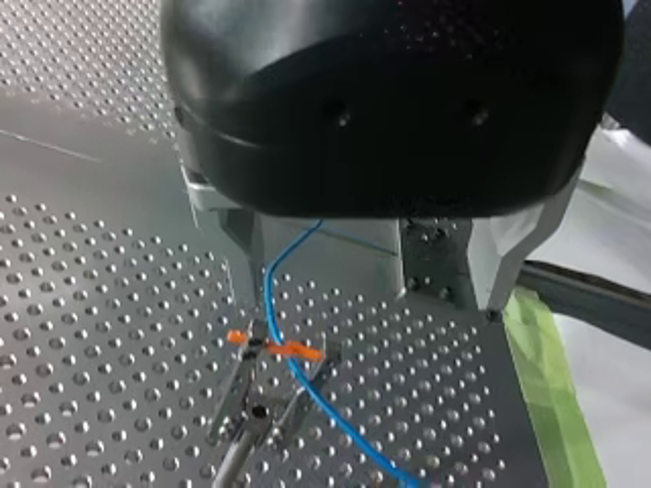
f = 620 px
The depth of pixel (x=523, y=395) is 0.464 m.
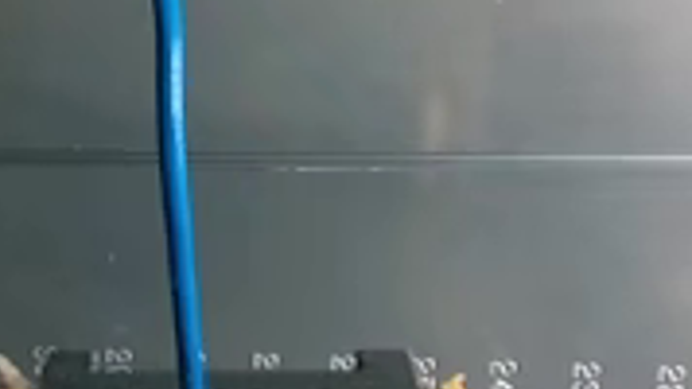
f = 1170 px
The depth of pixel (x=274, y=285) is 0.299 m.
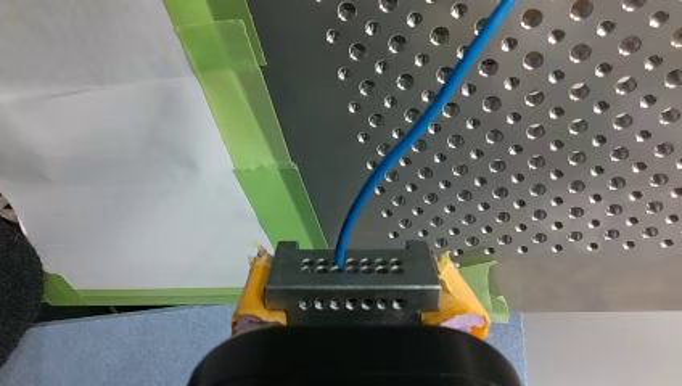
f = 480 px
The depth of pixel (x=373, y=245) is 0.342 m.
